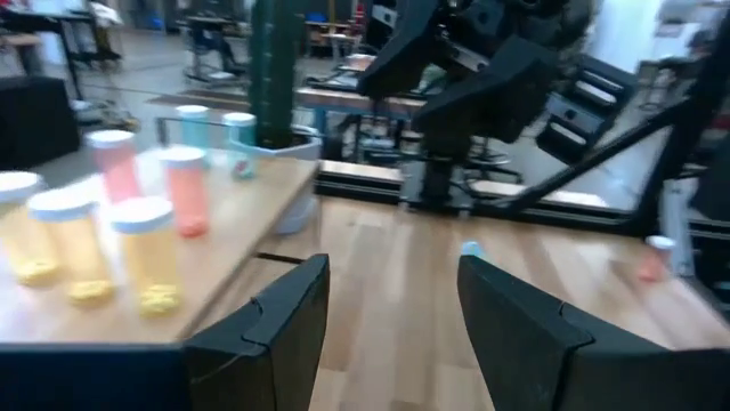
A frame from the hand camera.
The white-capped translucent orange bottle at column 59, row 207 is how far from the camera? roughly 179 millimetres
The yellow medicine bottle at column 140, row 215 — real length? roughly 65 millimetres
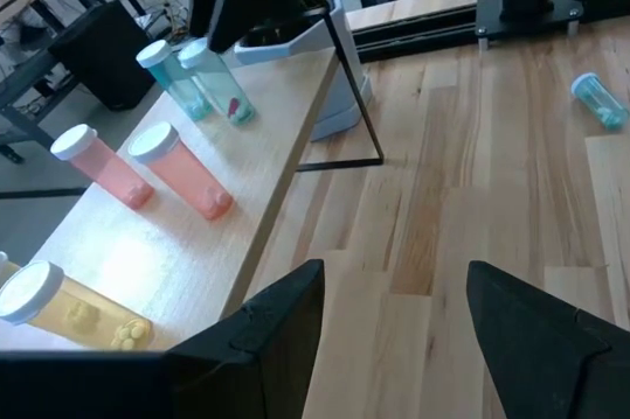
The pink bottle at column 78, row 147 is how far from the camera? roughly 236 millimetres
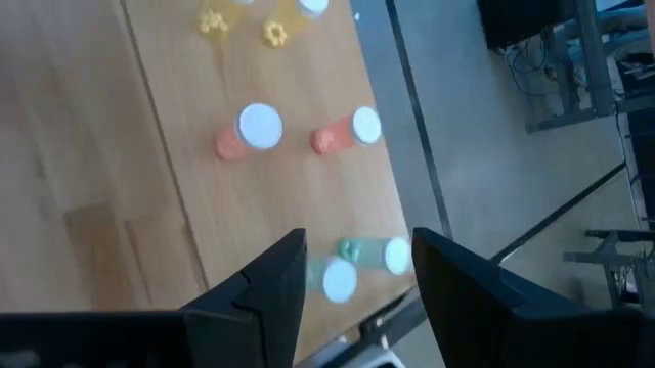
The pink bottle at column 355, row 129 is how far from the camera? roughly 234 millimetres
